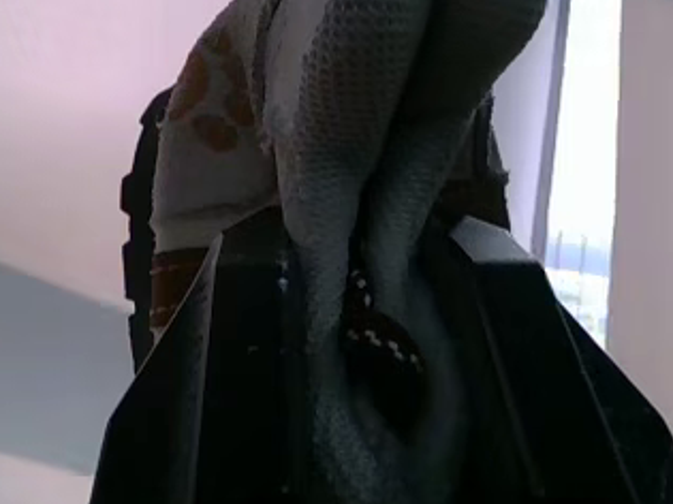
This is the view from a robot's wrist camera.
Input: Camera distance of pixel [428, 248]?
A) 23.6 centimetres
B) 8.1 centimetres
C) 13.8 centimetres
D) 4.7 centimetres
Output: B) 8.1 centimetres
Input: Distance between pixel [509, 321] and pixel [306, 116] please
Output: 2.5 centimetres.
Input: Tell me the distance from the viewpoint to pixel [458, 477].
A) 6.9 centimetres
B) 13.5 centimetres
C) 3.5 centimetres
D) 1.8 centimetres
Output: A) 6.9 centimetres
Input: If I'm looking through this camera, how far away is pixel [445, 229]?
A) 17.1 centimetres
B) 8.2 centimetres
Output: B) 8.2 centimetres
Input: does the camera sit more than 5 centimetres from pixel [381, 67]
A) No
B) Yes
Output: B) Yes
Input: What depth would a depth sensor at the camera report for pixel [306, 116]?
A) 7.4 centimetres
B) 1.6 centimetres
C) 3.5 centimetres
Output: A) 7.4 centimetres
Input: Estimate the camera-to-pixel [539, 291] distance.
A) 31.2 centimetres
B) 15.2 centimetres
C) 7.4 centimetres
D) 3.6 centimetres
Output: C) 7.4 centimetres
